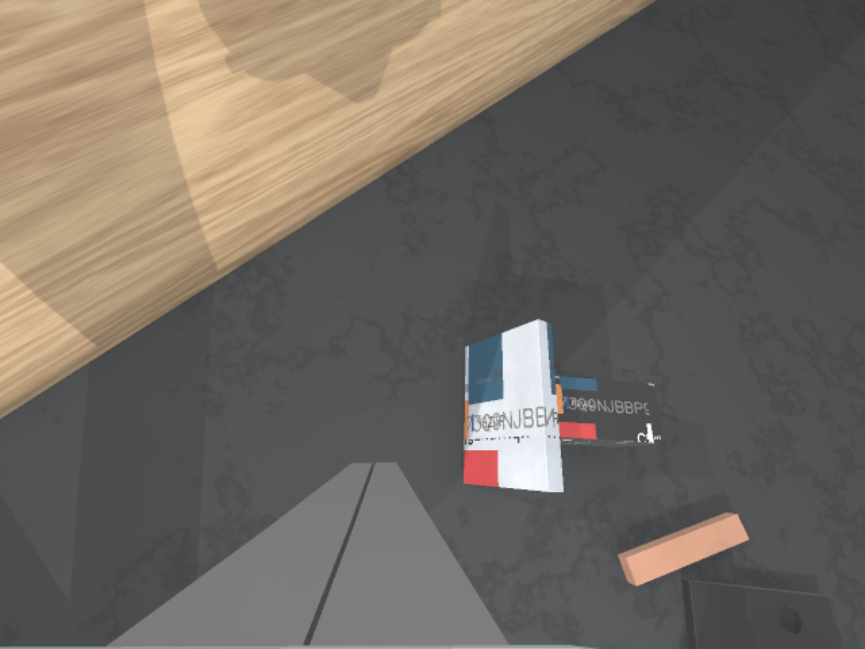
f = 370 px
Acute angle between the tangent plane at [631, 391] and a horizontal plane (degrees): 0°
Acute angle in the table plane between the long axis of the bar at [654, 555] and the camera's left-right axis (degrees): 15°
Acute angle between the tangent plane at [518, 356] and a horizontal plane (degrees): 65°
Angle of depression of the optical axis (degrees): 68°
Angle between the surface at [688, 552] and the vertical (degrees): 90°
